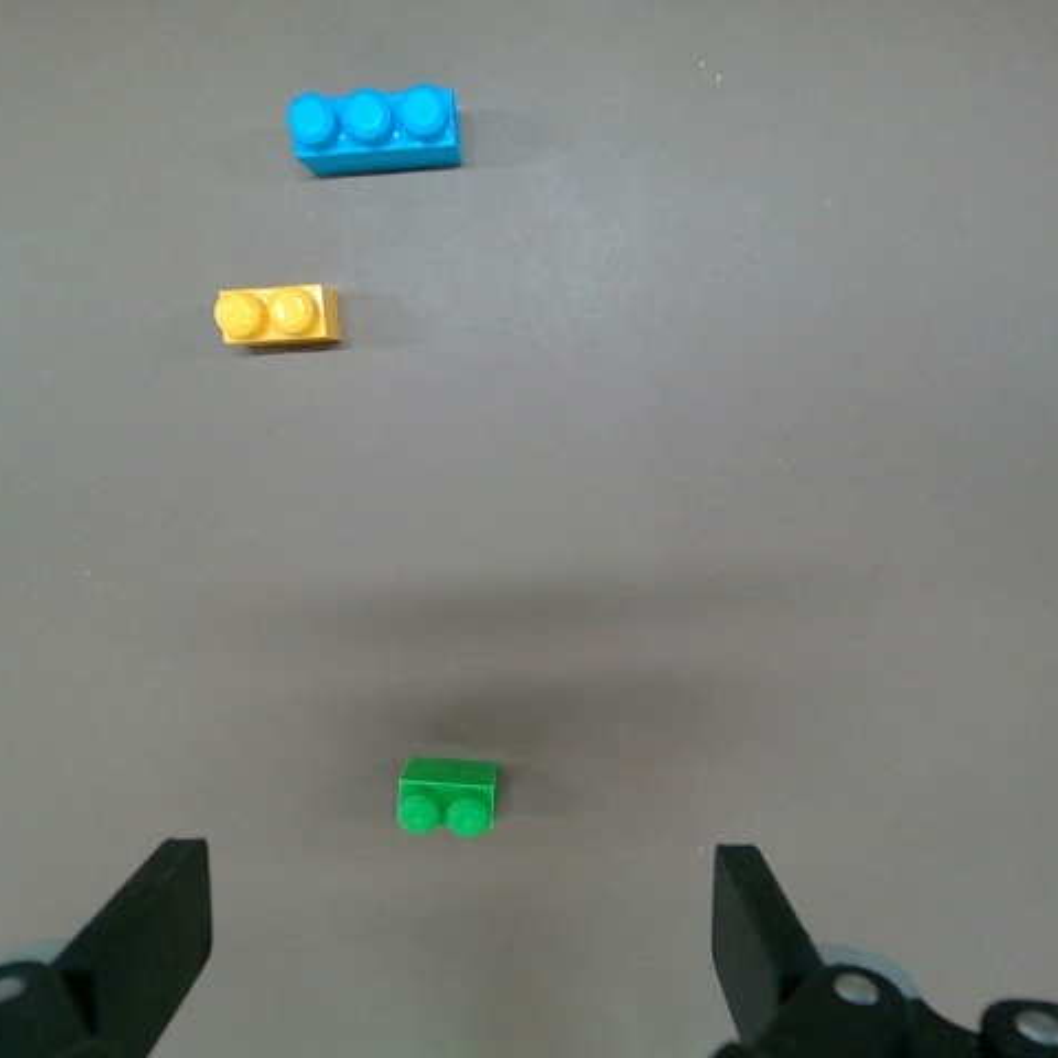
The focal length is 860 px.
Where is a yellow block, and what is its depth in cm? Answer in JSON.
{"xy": [261, 314], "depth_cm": 49.8}
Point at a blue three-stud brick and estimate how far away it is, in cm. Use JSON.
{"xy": [369, 131], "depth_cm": 47.7}
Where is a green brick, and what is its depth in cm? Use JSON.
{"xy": [437, 792], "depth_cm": 55.4}
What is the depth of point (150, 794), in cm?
60.1
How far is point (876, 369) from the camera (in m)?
0.540
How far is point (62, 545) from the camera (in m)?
0.573
